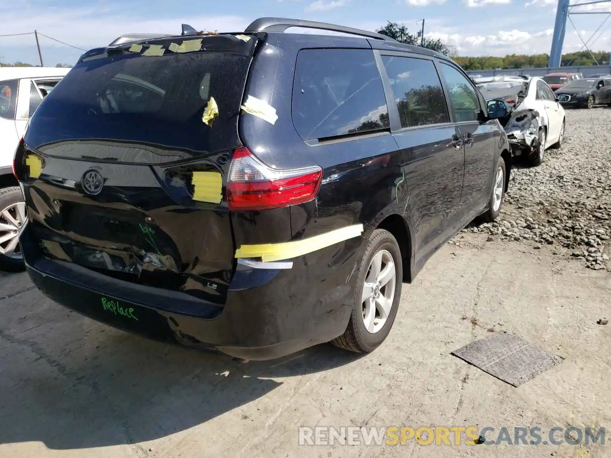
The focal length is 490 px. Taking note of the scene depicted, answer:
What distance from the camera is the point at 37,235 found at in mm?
2928

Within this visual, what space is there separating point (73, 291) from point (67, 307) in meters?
0.19

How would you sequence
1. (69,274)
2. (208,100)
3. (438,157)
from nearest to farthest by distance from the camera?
(208,100)
(69,274)
(438,157)

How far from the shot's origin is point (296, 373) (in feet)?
9.87

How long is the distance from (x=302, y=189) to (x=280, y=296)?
1.68 feet

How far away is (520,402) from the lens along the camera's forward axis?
8.89 feet

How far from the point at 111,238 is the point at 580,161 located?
9176 mm

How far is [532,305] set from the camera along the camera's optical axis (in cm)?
384

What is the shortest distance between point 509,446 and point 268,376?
4.46 ft

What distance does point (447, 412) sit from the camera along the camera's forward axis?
264cm

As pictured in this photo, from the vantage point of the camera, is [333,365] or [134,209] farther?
[333,365]

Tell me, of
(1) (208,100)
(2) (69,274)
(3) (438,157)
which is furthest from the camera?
(3) (438,157)

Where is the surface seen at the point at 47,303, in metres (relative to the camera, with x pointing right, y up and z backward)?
(-2.06, -0.60, -3.95)

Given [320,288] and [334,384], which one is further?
[334,384]

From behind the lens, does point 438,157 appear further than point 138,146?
Yes

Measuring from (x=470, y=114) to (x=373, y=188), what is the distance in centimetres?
238

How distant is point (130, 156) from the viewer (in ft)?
7.73

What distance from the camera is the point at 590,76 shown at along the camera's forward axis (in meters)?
29.8

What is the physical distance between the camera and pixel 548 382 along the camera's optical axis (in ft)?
9.44

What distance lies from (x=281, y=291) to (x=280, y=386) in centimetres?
90

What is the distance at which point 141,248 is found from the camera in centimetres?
245

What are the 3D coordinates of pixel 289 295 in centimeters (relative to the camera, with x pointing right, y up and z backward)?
(-7, -31, -230)

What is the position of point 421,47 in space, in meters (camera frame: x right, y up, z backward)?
(0.99, 1.54, -4.16)
